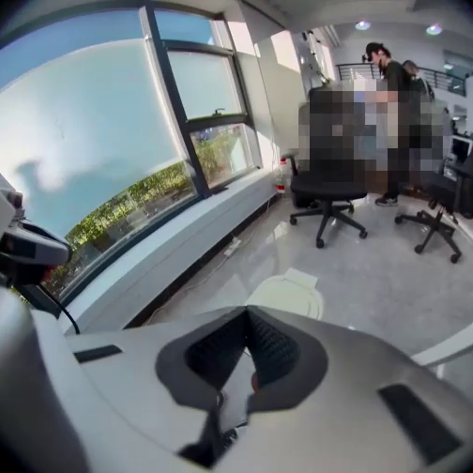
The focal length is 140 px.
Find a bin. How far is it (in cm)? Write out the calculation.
Pixel: (285, 296)
Opposite edges: (259, 284), (323, 297)
Size in the image = sqrt((323 - 259)**2 + (297 - 284)**2) = 65 px
Physical size ~ 19.9 cm
Depth = focal length * physical size / size in the image = 140 * 19.9 / 65 = 42.9 cm
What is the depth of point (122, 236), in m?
0.907
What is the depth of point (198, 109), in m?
1.005
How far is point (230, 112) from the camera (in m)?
1.240
